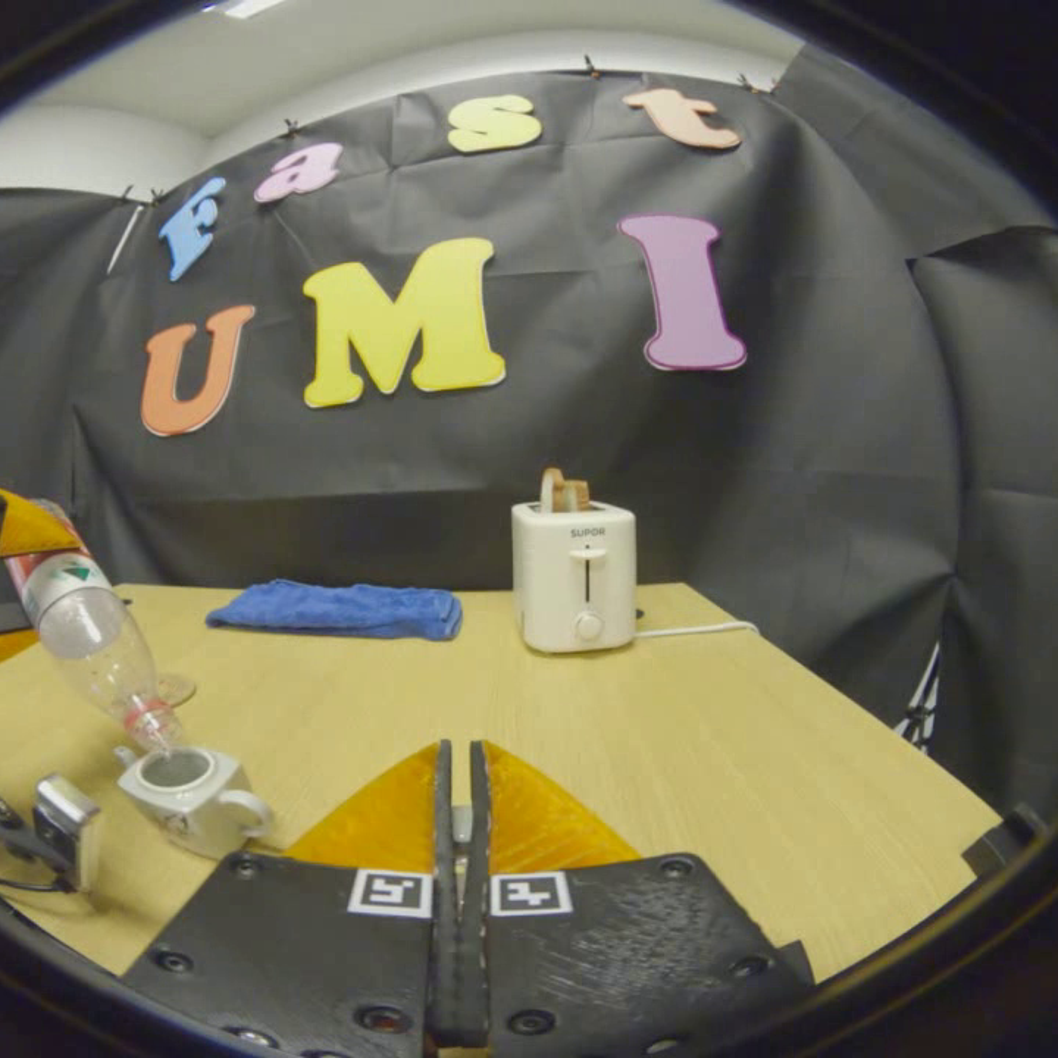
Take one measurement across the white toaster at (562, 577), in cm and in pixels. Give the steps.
Real size ≈ 12.9 cm
Edges: (513, 577), (635, 577)
Size in pixels = 635 - 513 = 122 px
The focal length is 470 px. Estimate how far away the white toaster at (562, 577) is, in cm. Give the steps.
Distance = focal length · real size / size in pixels = 470 · 12.9 / 122 = 49.7 cm
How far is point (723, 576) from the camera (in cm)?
63.0
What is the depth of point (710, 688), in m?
0.360
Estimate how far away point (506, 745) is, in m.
0.310
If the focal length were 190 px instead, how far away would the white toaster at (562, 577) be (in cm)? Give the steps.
Distance = focal length · real size / size in pixels = 190 · 12.9 / 122 = 20.1 cm
